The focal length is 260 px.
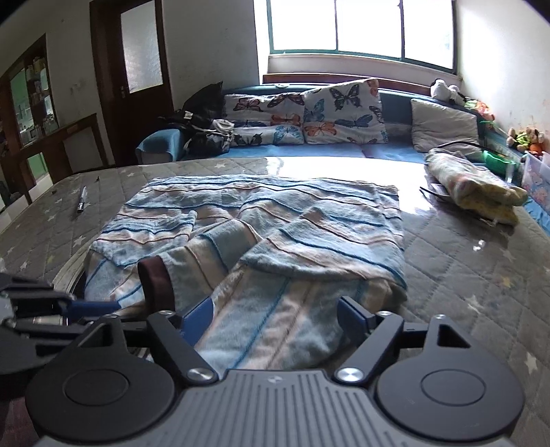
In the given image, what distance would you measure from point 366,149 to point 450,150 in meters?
0.637

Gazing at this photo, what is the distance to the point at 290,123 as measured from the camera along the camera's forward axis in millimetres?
1631

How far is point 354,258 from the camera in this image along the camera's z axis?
0.709 feet

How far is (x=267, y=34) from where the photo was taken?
6.336 ft

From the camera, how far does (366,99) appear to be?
1.509 m

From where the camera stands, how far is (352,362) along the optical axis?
0.062 meters

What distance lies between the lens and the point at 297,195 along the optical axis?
1.125 feet

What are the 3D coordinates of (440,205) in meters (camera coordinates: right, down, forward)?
(0.256, -0.051, 0.333)

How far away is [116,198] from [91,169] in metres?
2.709

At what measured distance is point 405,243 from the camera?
0.883 feet

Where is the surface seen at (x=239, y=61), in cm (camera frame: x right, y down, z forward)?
(-27.7, -138.7, 164.0)

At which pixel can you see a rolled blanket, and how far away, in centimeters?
[474, 186], 28.7 centimeters

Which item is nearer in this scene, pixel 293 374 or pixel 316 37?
pixel 293 374

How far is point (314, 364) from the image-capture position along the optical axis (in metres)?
0.164

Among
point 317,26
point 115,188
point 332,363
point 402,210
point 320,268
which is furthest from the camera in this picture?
point 317,26

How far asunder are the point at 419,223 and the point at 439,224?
3.2 cm

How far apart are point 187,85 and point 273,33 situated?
111.4cm

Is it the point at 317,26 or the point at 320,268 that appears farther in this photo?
the point at 317,26
